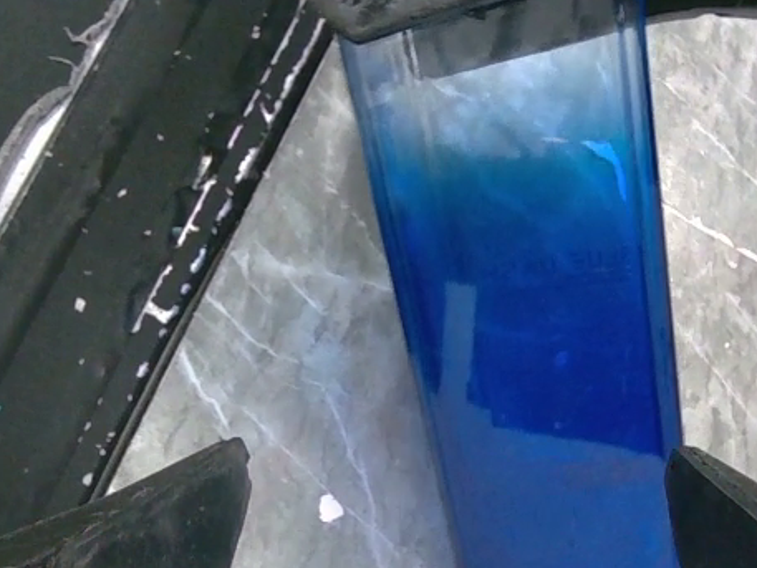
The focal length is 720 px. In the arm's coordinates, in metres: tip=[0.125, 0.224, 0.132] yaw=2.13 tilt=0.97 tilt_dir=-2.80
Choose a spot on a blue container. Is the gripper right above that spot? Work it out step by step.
Blue container: at (504, 118)
Going straight down, the gripper lands at: (434, 458)
Gap right in the picture ≈ 0.007 m
Gap up in the picture ≈ 0.068 m
Picture right, in the arm's axes = (cos(yaw), sin(yaw)) = (cos(2.13), sin(2.13)) = (-0.531, 0.848)
Picture up, in the arm's axes = (-sin(yaw), cos(yaw)) = (-0.848, -0.531)
Move = gap right × picture right + gap up × picture up = 0.007 × (-0.531, 0.848) + 0.068 × (-0.848, -0.531) = (-0.061, -0.030) m
New position = tip + move = (0.125, 0.224) + (-0.061, -0.030) = (0.064, 0.194) m
Length of the move = √((-0.061)² + (-0.030)²) = 0.068 m
Lined up (within 0.02 m)? 0.068 ≥ 0.02, so no
